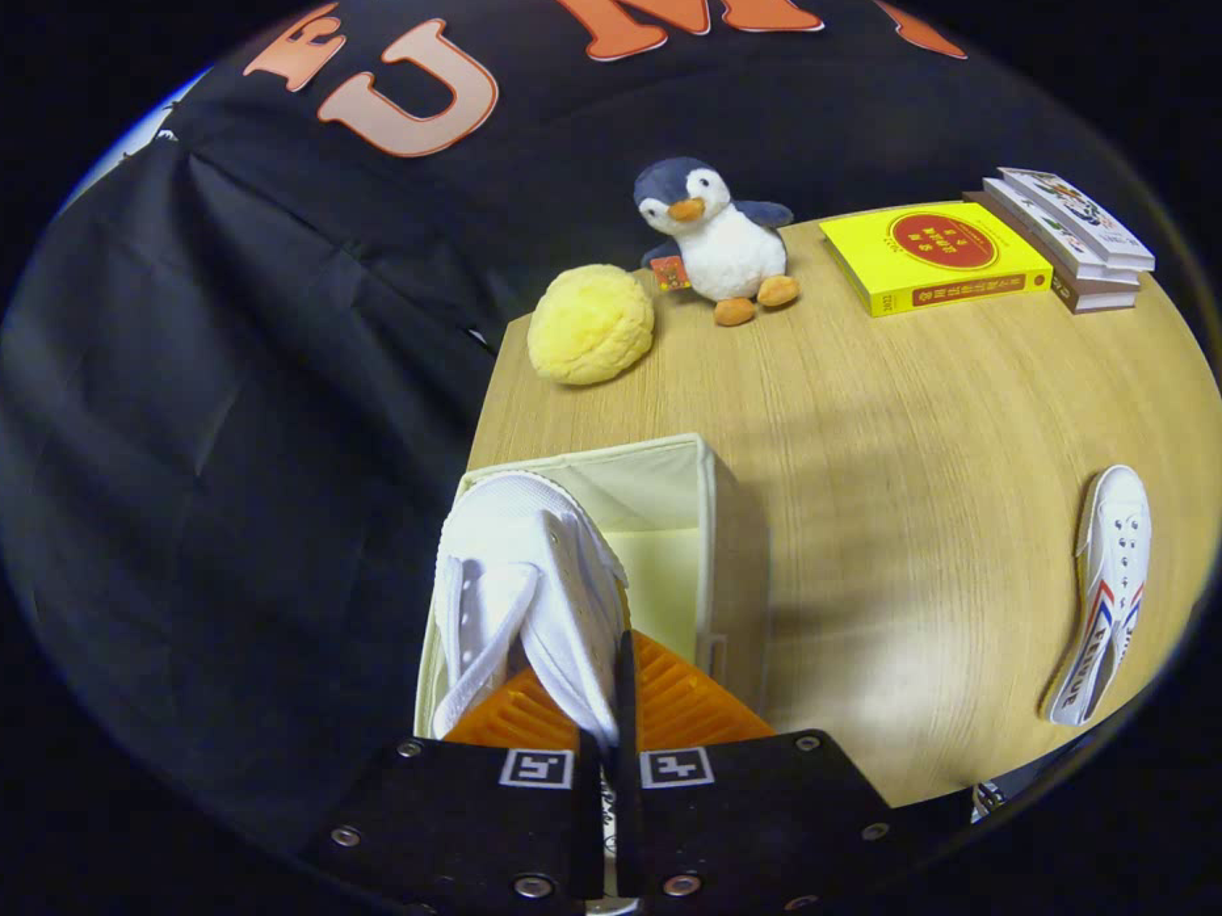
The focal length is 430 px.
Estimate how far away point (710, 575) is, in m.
0.185
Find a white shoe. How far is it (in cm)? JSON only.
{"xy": [536, 599], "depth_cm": 12.1}
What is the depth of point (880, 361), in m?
0.353
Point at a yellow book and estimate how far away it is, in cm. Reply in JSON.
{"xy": [933, 255], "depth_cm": 32.2}
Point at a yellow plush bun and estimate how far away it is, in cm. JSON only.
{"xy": [595, 316], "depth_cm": 44.9}
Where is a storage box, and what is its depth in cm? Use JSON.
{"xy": [653, 487], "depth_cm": 28.6}
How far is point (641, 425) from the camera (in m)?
0.473
